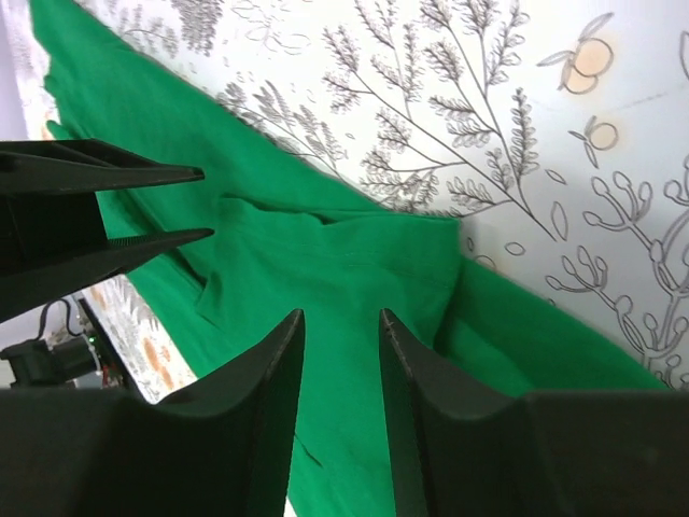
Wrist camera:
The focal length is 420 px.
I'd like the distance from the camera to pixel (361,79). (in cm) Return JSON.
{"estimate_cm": 16.6}
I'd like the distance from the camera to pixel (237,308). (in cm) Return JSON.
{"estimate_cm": 26.5}
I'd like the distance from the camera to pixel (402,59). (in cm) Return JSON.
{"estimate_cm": 15.0}
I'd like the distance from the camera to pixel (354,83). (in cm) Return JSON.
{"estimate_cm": 16.9}
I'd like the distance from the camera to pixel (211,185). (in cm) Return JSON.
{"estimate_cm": 26.6}
